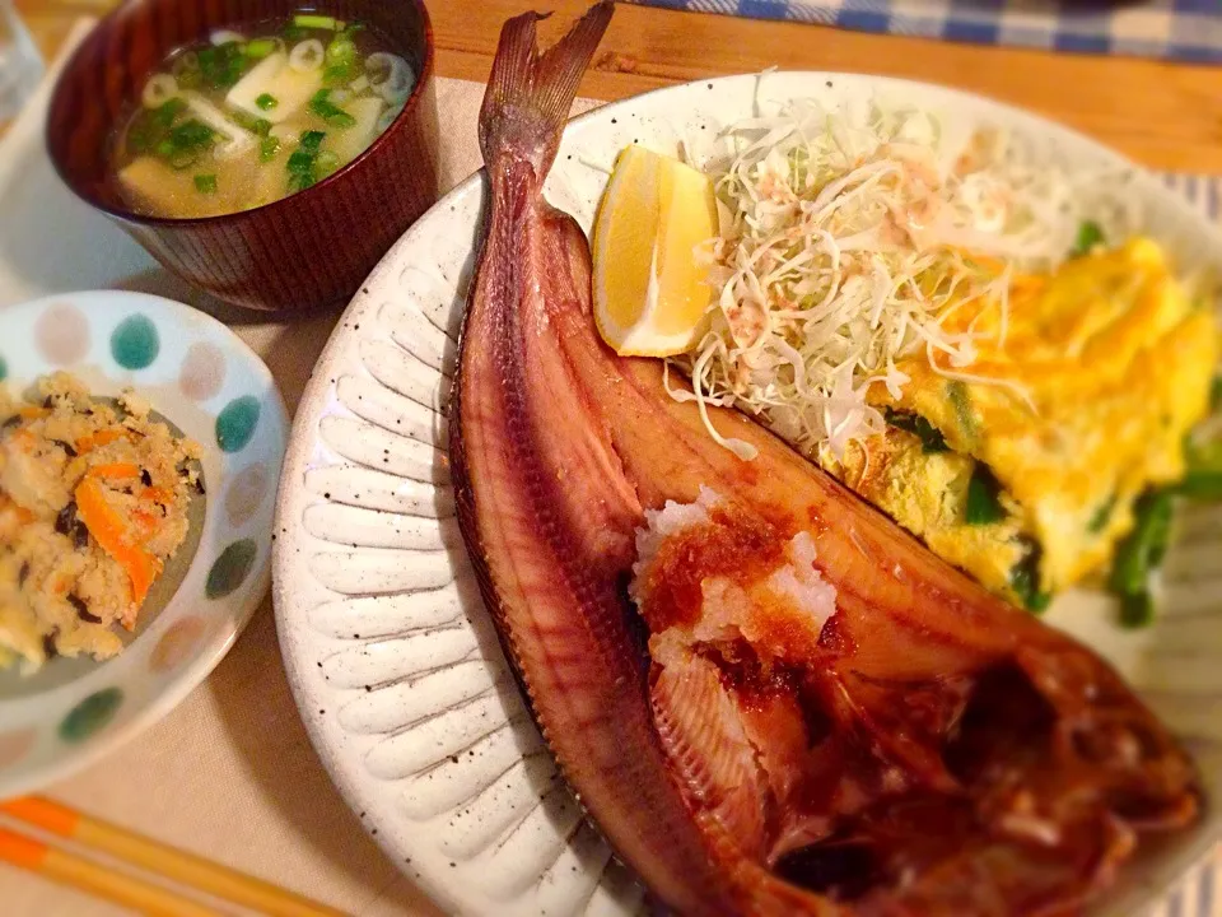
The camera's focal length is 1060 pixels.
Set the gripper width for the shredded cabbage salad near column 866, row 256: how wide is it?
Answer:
Looks like 10.3 centimetres.
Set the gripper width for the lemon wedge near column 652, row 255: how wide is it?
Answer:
Looks like 3.1 centimetres.
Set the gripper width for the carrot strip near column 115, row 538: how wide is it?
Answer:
Looks like 0.8 centimetres.
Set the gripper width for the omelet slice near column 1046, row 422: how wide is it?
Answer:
Looks like 7.1 centimetres.
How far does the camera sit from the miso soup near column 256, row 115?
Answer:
Approximately 31.3 centimetres.
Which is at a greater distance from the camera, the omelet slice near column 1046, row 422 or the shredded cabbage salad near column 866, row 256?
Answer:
Probably the shredded cabbage salad.
